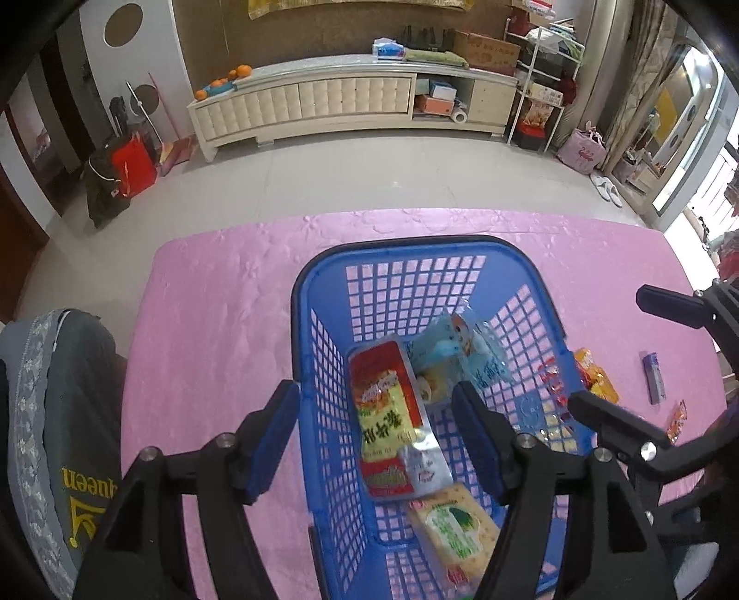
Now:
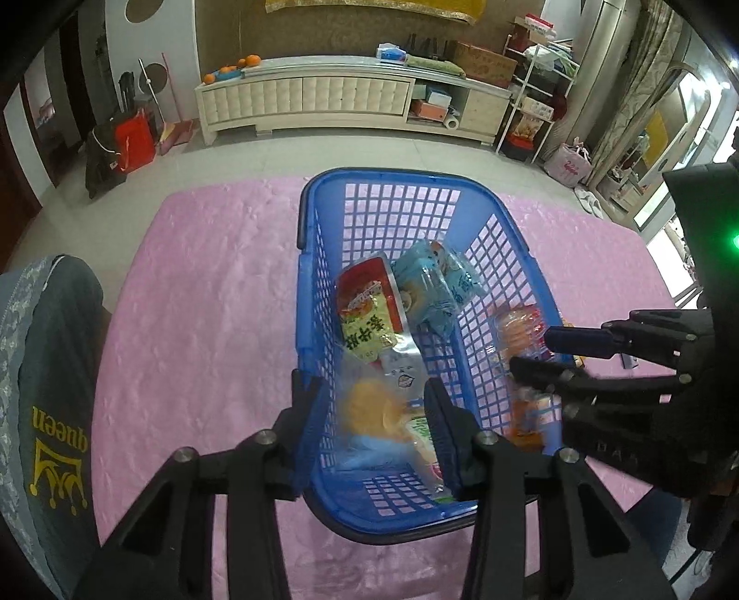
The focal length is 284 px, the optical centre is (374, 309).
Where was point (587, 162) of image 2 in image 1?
[601, 147]
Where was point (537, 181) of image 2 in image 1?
[552, 170]
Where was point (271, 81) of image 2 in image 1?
[265, 90]
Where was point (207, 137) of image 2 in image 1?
[207, 154]
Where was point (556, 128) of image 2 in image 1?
[567, 113]
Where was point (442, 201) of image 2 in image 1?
[464, 268]
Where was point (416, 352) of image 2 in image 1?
[435, 446]
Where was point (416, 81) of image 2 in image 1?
[417, 76]
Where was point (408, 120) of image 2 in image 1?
[414, 117]
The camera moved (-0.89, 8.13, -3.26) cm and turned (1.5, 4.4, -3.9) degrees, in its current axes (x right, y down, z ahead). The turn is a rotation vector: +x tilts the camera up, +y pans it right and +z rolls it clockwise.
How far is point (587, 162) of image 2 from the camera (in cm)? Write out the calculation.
In image 1: (601, 147)
Lens distortion: too large to triangulate
Depth by eye ≈ 122.4 cm
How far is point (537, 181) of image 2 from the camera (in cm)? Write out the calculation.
In image 1: (552, 170)
Lens distortion: too large to triangulate
Depth by eye ≈ 136.2 cm
